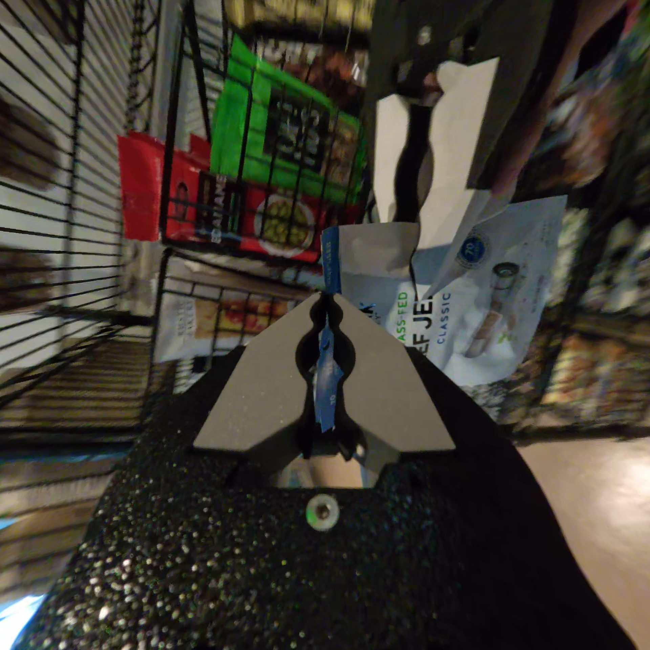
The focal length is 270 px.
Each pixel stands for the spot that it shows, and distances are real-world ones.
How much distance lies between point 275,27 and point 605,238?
0.429 metres

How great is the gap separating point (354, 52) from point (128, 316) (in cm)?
60.7

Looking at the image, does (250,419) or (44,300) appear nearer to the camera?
(250,419)

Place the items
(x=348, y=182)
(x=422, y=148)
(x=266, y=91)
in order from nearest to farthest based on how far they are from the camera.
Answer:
1. (x=422, y=148)
2. (x=266, y=91)
3. (x=348, y=182)

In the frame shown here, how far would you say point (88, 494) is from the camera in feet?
0.816

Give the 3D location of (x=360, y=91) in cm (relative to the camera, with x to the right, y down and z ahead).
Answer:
(3.3, -21.7, 25.3)

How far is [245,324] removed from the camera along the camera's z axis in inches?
9.89

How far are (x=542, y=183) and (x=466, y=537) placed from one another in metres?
0.465

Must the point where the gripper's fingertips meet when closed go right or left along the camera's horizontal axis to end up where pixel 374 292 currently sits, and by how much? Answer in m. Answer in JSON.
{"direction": "right", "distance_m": 0.029}

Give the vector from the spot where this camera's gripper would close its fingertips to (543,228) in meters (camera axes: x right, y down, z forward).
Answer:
(0.128, -0.042, 0.007)

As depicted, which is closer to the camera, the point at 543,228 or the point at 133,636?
the point at 133,636

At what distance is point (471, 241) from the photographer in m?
0.158

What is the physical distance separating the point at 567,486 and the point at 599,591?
26.5 centimetres

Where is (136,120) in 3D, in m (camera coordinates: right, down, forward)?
(-0.335, -0.363, 0.485)

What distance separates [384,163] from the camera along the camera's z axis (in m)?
0.148

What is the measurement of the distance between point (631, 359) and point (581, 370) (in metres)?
0.073

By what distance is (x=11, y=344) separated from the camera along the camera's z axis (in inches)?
12.59

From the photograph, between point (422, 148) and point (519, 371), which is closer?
point (422, 148)

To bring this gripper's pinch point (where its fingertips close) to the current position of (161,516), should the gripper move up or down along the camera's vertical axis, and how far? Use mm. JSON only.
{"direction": "down", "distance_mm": 51}

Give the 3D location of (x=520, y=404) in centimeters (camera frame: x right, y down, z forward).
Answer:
(28.0, 11.3, 39.1)

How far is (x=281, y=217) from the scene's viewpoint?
0.740ft

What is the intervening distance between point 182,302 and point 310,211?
13.3cm

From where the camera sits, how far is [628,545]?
754mm

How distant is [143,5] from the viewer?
17.70 inches

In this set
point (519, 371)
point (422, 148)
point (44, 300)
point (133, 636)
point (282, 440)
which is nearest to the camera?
point (133, 636)

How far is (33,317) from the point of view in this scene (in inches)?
13.64

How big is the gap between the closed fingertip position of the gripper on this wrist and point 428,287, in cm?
6.2
